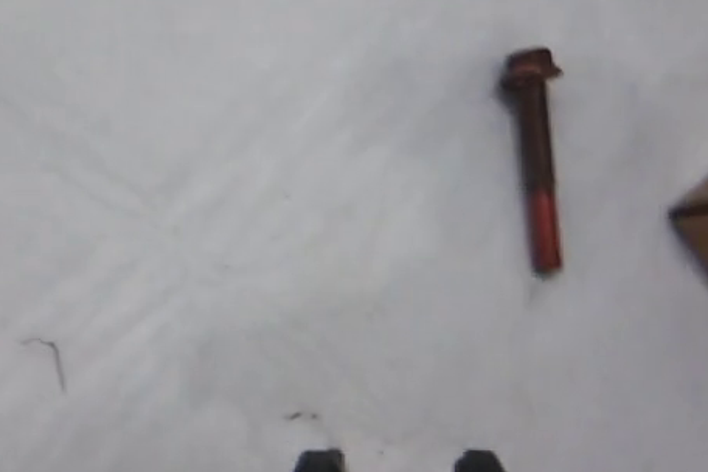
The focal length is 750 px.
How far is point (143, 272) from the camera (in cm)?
20.9
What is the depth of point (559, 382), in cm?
25.2
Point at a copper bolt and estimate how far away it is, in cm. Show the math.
Location: (531, 67)
Endpoints: (531, 48), (531, 247)
Span in the image = 247 − 48 = 199 px
Actual span ≈ 6.1 cm
Depth = focal length × actual span ÷ span in the image = 750 × 6.1 ÷ 199 = 23.0 cm
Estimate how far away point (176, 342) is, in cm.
21.3
